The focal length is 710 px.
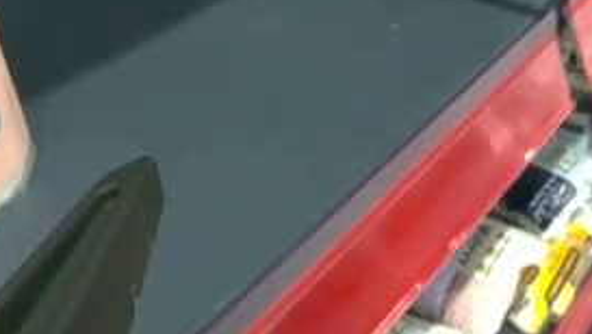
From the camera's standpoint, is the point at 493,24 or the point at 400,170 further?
the point at 493,24

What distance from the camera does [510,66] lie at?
0.296 m

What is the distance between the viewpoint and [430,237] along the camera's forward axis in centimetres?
25.7

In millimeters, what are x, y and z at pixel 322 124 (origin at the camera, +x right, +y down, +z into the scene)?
(11, -15, 267)

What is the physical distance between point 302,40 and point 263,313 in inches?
5.92

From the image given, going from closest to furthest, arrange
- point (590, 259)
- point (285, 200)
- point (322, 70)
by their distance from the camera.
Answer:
point (285, 200), point (322, 70), point (590, 259)

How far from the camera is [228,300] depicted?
0.205 meters

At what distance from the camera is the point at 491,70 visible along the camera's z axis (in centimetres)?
28.8

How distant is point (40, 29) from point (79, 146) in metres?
0.102

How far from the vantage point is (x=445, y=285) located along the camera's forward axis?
652mm

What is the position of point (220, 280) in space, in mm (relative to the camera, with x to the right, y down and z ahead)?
(-21, 34, 211)

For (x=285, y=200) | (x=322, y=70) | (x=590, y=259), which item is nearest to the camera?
(x=285, y=200)

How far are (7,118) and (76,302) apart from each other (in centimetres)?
16.5

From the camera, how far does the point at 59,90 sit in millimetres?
305

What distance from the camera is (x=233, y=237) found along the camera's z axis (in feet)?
0.736

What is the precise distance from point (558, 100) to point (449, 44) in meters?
0.062

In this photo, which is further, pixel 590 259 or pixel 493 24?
pixel 590 259

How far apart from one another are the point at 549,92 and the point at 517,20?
0.036 meters

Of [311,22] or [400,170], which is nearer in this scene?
[400,170]

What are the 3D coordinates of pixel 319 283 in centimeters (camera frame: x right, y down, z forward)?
(0.8, 3.6, 21.9)

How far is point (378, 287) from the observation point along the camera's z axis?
0.779 ft

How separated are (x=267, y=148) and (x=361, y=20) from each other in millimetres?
101

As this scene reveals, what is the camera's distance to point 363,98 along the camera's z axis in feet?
0.916
